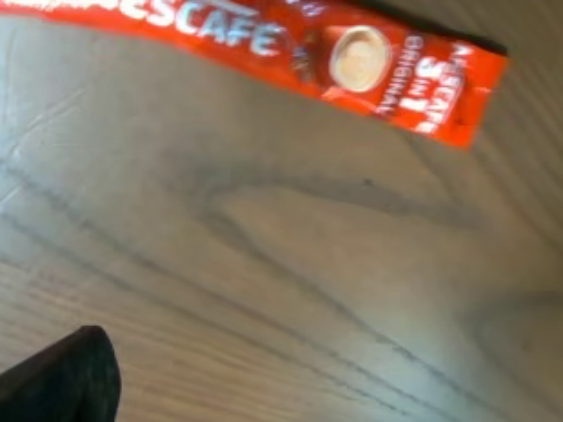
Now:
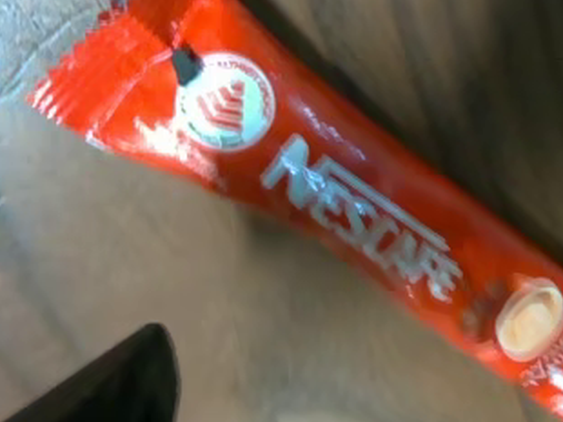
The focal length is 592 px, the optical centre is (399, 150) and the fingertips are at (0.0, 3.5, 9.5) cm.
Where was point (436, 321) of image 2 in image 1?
[270, 74]
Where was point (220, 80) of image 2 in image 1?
out of view
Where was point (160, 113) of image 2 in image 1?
out of view
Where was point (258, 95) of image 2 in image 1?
out of view
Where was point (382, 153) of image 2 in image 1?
out of view
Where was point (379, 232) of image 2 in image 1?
[184, 12]
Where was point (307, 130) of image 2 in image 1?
out of view
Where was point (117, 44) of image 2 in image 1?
out of view
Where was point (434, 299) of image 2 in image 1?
[257, 55]
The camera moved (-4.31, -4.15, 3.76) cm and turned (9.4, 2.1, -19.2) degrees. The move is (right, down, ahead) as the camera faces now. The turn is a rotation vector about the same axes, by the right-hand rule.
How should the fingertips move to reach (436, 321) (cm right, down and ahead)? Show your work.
Same point in image 1: (270, 74)
Lens distortion: small
With the camera's turn undone = (270, 74) rotated by (-9.4, -2.1, 19.2) degrees = (265, 128)
Shift in y = 128 - 321 = -193 px
Pixels from centre = 128 - 150 = -22 px
Depth = (focal length · move down - pixels from centre · move ahead) / shift = (592 · (-4.15) - (-22) · 3.76) / (-193) = (-2456.8 - (-82.72)) / (-193) = -2374.08 / (-193) = 12.3 cm
Right of the camera = (x - centre x) · depth / focal length = (436 - 399) · 12.3 / 592 = 0.8 cm
Down from the camera = (y - centre y) · depth / focal length = (321 - 150) · 12.3 / 592 = 3.6 cm
Offset = (right, down, depth) - fingertips = (0.8, 3.6, 12.3) - (0.0, 3.5, 9.5) = (0.8, 0.1, 2.8) cm
Between the fingers? no
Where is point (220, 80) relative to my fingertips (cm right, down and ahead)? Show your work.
Same point in image 1: out of view, so can't triangulate
Depth ≈ 9.3 cm
Right of the camera = (x - centre x) · depth / focal length = (220 - 399) · 9.3 / 592 = -2.8 cm
Down from the camera = (y - centre y) · depth / focal length = (80 - 150) · 9.3 / 592 = -1.1 cm
Offset = (right, down, depth) - fingertips = (-2.8, -1.1, 9.3) - (0.0, 3.5, 9.5) = (-2.8, -4.6, -0.2) cm
Between the fingers? no
